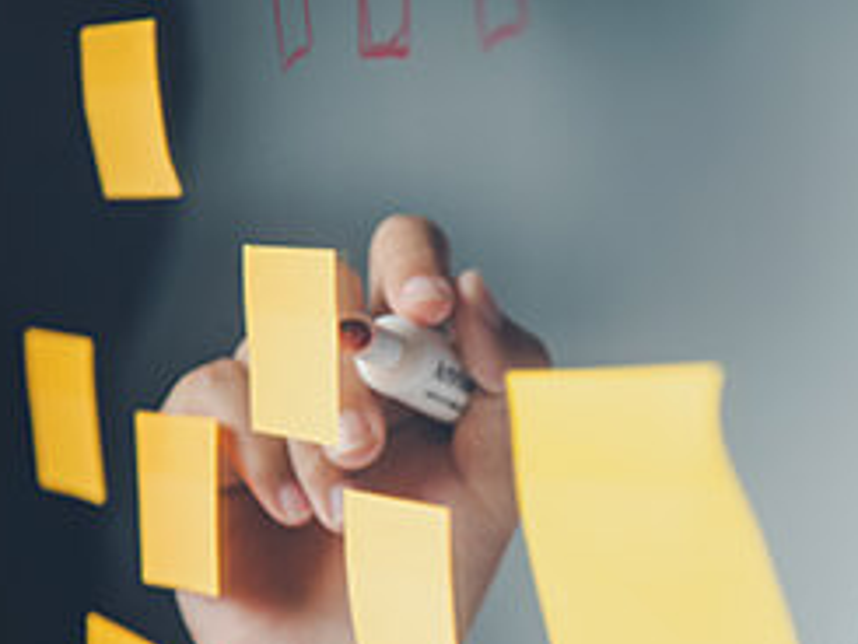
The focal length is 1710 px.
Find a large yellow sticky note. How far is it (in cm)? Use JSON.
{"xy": [663, 603], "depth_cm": 45.0}
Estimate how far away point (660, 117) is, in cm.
42.5
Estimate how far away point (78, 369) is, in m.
0.65
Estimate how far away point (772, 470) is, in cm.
41.7
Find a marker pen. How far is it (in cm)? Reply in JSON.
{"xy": [407, 365], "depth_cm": 50.4}
